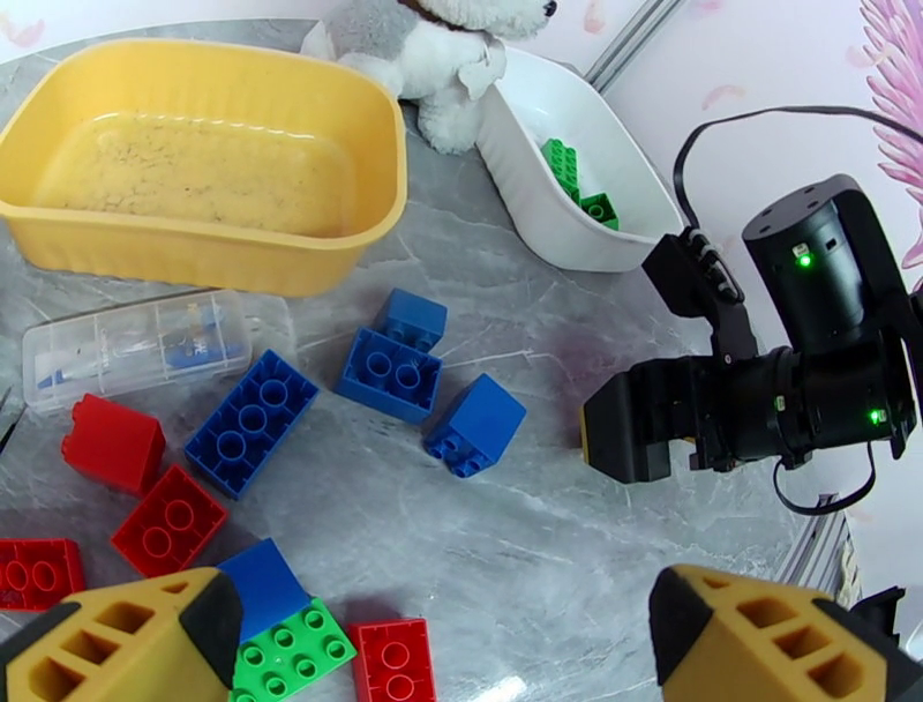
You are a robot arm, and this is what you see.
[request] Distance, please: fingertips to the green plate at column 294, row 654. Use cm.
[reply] 12.4 centimetres
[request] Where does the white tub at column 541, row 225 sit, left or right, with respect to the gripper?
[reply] right
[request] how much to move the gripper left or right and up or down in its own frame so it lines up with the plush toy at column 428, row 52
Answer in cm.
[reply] left: 1.4 centimetres, up: 14.1 centimetres
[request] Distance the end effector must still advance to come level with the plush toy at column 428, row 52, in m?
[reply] 0.279 metres
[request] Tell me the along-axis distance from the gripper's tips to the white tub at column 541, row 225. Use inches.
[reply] 11.2 inches
